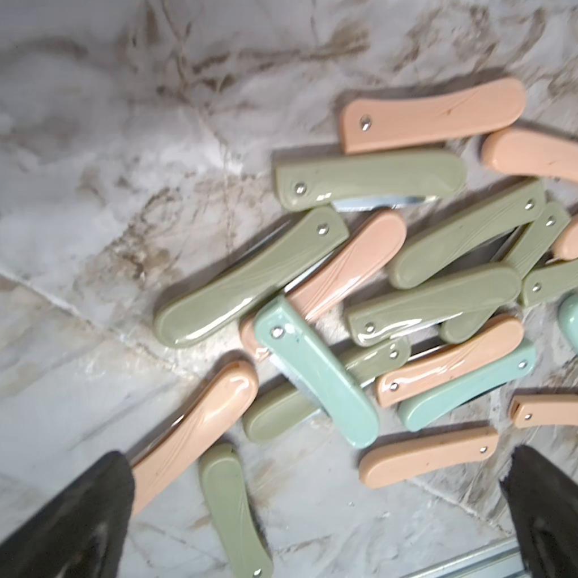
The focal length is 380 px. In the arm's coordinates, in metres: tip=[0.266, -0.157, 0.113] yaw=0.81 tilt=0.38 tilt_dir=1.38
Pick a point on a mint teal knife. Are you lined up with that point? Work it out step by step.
Mint teal knife: at (301, 357)
Where the gripper would land: (260, 320)
Gap right in the image: about 0.019 m
Gap up in the image: about -0.020 m
Image right, in the arm's axes = (cos(yaw), sin(yaw)) = (cos(0.81), sin(0.81)) = (0.689, 0.724)
Image up, in the arm's axes = (-sin(yaw), cos(yaw)) = (-0.724, 0.689)
Move = gap right * image right + gap up * image up = 0.019 * (0.689, 0.724) + (-0.020) * (-0.724, 0.689) = (0.028, 0.000) m
Target = tip + move = (0.266, -0.157) + (0.028, 0.000) = (0.294, -0.157) m
Distance to move = sqrt(0.028^2 + 0.000^2) = 0.028 m
Lined up (within 0.02 m)? 0.028 >= 0.02, so no
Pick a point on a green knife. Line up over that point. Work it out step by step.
Green knife: at (422, 409)
Where the gripper would land: (260, 320)
Gap right in the image: about 0.094 m
Gap up in the image: about -0.071 m
Image right, in the arm's axes = (cos(yaw), sin(yaw)) = (cos(0.81), sin(0.81)) = (0.689, 0.724)
Image up, in the arm's axes = (-sin(yaw), cos(yaw)) = (-0.724, 0.689)
Move = gap right * image right + gap up * image up = 0.094 * (0.689, 0.724) + (-0.071) * (-0.724, 0.689) = (0.116, 0.019) m
Target = tip + move = (0.266, -0.157) + (0.116, 0.019) = (0.382, -0.138) m
Distance to move = sqrt(0.116^2 + 0.019^2) = 0.118 m
Already lined up (within 0.02 m)? 0.118 >= 0.02, so no
